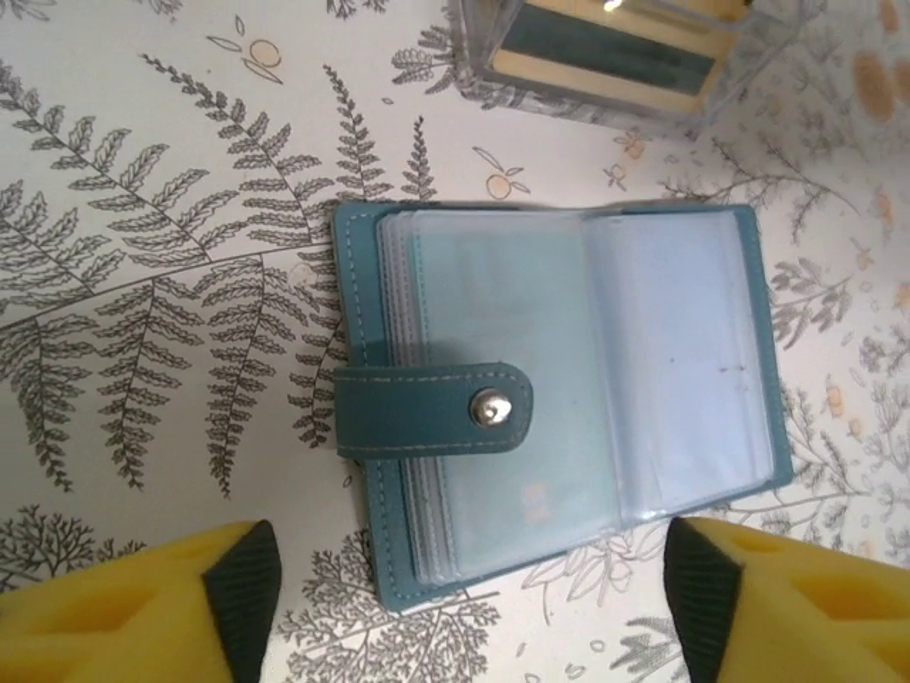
**Question:** whats the distance to the card holder near (630, 316) from the gripper fingers
Give it in centimetres. Round it.
**Answer:** 10 cm.

**Question:** Distance, please: fingertips to the metal snap stud near (491, 406). Give it in centimetres. Round it.
**Answer:** 4 cm.

